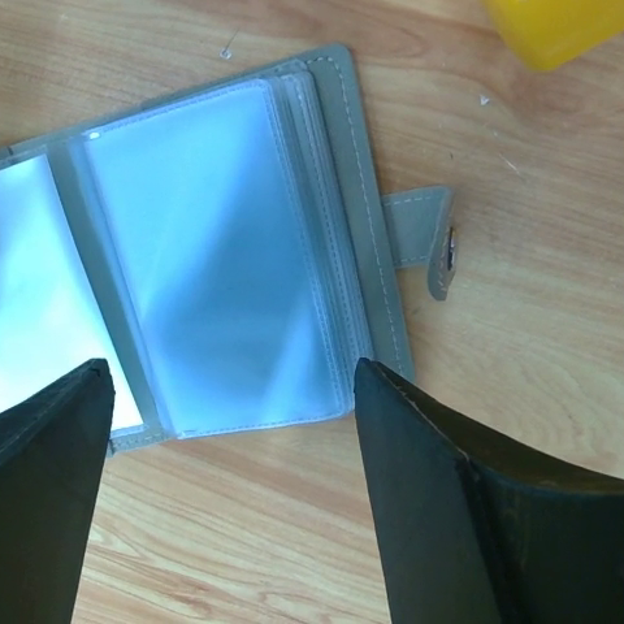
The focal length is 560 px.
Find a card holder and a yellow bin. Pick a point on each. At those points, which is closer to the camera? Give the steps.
Card holder: pixel (163, 237), depth: about 15.8 cm
Yellow bin: pixel (553, 29), depth: about 10.6 cm
Depths: 10.6 < 15.8
Closer to the camera: yellow bin
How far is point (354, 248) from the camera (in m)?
0.157
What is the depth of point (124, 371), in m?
0.175
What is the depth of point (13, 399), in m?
0.191
